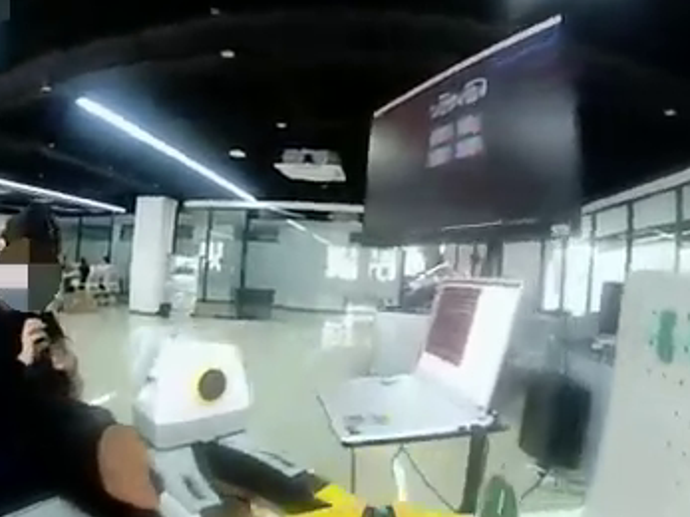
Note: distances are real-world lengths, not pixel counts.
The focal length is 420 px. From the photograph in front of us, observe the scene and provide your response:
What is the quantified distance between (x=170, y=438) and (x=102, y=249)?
748.1cm

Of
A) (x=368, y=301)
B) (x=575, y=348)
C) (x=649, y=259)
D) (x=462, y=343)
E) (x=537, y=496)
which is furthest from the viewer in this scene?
(x=368, y=301)

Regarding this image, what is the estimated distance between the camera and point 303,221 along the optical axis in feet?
18.80

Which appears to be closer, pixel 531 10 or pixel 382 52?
pixel 531 10

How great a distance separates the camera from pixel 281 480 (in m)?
0.23

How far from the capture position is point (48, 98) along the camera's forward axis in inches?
120.92

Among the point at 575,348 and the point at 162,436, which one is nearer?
the point at 162,436

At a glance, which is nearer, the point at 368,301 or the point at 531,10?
the point at 531,10

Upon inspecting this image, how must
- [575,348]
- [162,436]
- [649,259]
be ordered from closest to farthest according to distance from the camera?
1. [162,436]
2. [575,348]
3. [649,259]

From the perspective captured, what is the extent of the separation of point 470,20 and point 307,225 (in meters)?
3.87

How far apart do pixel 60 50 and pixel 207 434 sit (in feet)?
11.18

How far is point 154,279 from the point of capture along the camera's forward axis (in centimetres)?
653.8

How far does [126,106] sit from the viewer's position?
11.342 feet

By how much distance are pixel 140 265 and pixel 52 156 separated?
102.74 inches

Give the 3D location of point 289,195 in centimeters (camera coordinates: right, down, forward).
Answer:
(-77.6, -88.1, 581.0)

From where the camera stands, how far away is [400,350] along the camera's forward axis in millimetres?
4081

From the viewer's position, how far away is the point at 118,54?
256.1 centimetres

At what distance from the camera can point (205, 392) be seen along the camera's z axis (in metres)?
0.25

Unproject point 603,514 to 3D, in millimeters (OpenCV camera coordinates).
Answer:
(257, 248, 302)

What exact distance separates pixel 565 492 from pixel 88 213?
296.33 inches

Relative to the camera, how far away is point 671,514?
8.07 inches

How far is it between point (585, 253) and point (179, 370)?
5.29 m

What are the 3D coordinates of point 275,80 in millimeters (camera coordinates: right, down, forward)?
(-571, -1449, 3166)
